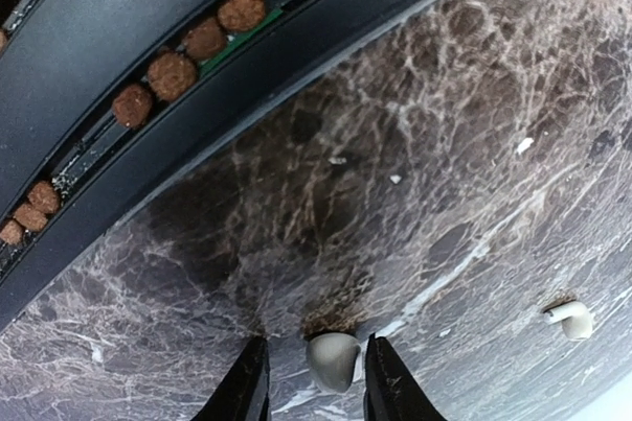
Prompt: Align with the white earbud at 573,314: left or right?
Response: right

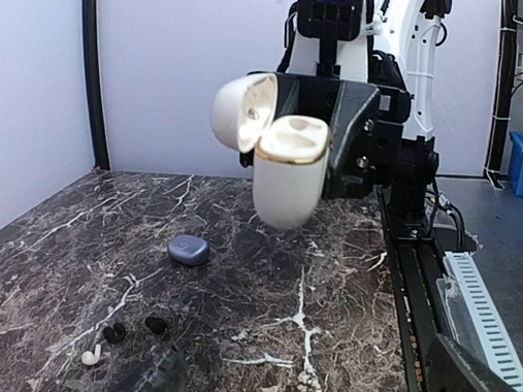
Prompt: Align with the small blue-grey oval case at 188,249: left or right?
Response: left

